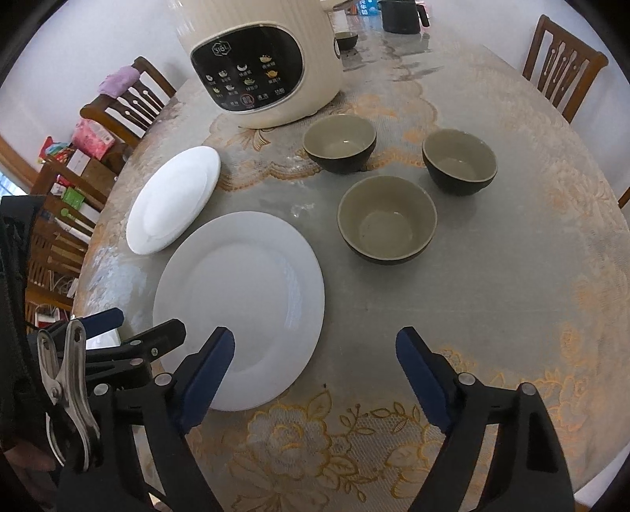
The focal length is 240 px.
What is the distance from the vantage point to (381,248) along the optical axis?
15.5 cm

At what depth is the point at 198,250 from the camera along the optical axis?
0.638 ft

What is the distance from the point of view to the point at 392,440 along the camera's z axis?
11.3 centimetres

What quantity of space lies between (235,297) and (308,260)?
0.213 feet

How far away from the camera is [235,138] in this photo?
26.0cm

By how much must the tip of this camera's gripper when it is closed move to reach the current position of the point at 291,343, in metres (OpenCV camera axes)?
(-0.016, 0.012, 0.013)

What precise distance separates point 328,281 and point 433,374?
0.10 m

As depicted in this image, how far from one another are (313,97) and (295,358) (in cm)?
24.2

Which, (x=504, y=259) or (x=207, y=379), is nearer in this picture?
(x=207, y=379)

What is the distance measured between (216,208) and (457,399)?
23.3 cm

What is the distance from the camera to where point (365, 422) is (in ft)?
0.40

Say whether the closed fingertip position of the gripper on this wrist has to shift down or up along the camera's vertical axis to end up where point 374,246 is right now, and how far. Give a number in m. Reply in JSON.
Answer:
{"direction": "up", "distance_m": 0.048}

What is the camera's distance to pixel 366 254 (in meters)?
0.13

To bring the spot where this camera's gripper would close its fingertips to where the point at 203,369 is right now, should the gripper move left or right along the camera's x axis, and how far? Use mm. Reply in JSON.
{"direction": "left", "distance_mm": 42}

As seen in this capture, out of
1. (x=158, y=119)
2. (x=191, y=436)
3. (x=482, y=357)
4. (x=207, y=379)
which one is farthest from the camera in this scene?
(x=158, y=119)

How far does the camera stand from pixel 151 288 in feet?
0.66

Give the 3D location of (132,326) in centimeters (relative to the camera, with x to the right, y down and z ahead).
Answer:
(-19.2, 6.5, 19.2)

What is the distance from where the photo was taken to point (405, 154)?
18.9cm

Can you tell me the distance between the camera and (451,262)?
0.15 m

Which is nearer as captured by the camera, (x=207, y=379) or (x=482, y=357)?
(x=207, y=379)

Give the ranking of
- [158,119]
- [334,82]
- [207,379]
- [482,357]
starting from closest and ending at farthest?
[207,379] < [482,357] < [334,82] < [158,119]

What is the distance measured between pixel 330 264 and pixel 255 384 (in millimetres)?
96

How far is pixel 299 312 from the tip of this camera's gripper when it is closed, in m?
0.02

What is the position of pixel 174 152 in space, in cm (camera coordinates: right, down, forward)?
(-21.8, -17.2, 29.6)

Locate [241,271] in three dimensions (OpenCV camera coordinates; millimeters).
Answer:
(-58, 6, 182)

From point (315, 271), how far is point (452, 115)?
231mm

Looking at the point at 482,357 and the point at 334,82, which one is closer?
the point at 482,357
